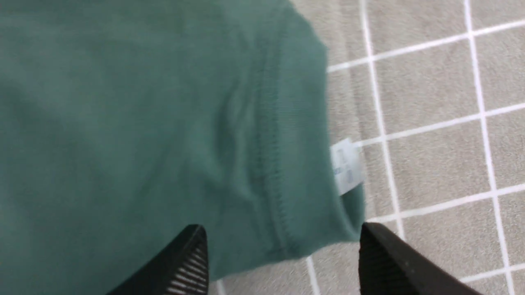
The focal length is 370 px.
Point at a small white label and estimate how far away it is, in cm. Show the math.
Position in the image: (346, 166)
Endpoints: (344, 139), (352, 188)
Size in pixels = √((352 − 344)² + (188 − 139)²) = 50 px
True size ≈ 2.5 cm
Distance = focal length × true size ÷ size in pixels = 370 × 2.5 ÷ 50 = 18.5 cm
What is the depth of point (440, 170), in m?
0.19
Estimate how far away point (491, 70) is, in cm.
18.2
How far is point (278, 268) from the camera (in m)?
0.19
